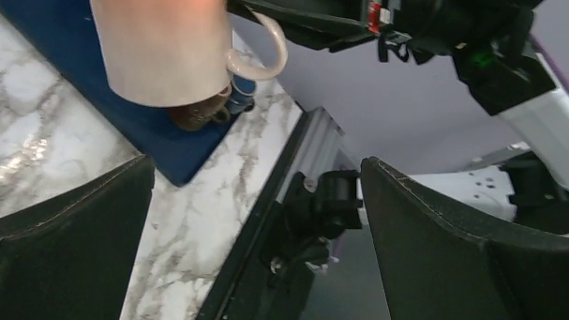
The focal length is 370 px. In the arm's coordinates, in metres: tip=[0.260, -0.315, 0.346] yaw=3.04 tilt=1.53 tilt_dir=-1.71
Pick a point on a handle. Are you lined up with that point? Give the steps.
Handle: at (238, 66)
Where the gripper would land if lowered vertically: (21, 289)
Error right in the picture ≈ 0.019 m
Error up in the picture ≈ 0.097 m
Picture right, in the arm's axes = (cos(yaw), sin(yaw)) = (cos(3.04), sin(3.04)) = (-0.995, 0.101)
Picture up, in the arm's axes = (-sin(yaw), cos(yaw)) = (-0.101, -0.995)
Move = error right × picture right + error up × picture up = 0.019 × (-0.995, 0.101) + 0.097 × (-0.101, -0.995) = (-0.029, -0.095) m
Goal = tip + move = (0.260, -0.315) + (-0.029, -0.095) = (0.231, -0.410) m
Length of the move = √((-0.029)² + (-0.095)²) = 0.099 m
Lined up (within 0.02 m)? 0.099 ≥ 0.02, so no
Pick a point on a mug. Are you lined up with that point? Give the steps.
Mug: at (190, 117)
Where the gripper would land if lowered vertically: (21, 289)
Error right in the picture ≈ 0.123 m
Error up in the picture ≈ 0.241 m
Picture right, in the arm's axes = (cos(yaw), sin(yaw)) = (cos(3.04), sin(3.04)) = (-0.995, 0.101)
Picture up, in the arm's axes = (-sin(yaw), cos(yaw)) = (-0.101, -0.995)
Move = error right × picture right + error up × picture up = 0.123 × (-0.995, 0.101) + 0.241 × (-0.101, -0.995) = (-0.147, -0.227) m
Goal = tip + move = (0.260, -0.315) + (-0.147, -0.227) = (0.113, -0.542) m
Length of the move = √((-0.147)² + (-0.227)²) = 0.270 m
Lined up (within 0.02 m)? 0.270 ≥ 0.02, so no
